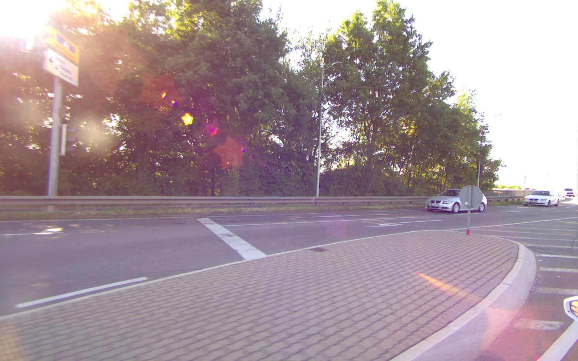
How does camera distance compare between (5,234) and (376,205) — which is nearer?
(5,234)

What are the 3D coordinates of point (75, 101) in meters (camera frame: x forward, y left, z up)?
(14.16, 10.30, 3.75)

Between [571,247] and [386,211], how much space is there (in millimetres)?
8579

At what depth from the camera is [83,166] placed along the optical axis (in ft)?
56.4

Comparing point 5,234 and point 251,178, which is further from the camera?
point 251,178

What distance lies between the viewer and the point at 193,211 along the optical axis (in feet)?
42.8

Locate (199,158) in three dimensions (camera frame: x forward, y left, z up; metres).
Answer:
(16.92, 5.25, 1.31)

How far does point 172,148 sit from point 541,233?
16.3 meters

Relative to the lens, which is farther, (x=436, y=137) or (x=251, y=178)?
(x=436, y=137)

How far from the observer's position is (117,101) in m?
18.6

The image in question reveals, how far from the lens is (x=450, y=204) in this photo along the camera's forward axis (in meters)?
17.5

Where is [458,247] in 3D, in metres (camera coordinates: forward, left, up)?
(6.23, -3.52, -1.30)

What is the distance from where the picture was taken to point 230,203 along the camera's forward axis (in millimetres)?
14309

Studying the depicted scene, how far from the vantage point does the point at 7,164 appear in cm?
1684

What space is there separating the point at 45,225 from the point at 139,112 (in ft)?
26.8

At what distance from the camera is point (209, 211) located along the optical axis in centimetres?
1334

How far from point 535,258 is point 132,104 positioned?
17154 millimetres

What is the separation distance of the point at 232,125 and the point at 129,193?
7.51 metres

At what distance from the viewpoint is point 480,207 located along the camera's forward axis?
62.5 ft

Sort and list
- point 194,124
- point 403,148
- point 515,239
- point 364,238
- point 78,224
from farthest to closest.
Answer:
point 403,148, point 194,124, point 78,224, point 515,239, point 364,238

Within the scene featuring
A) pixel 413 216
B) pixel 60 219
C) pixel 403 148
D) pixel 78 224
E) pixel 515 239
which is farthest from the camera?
pixel 403 148

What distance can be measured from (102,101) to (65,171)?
3.83 metres

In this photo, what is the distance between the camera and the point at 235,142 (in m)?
17.2
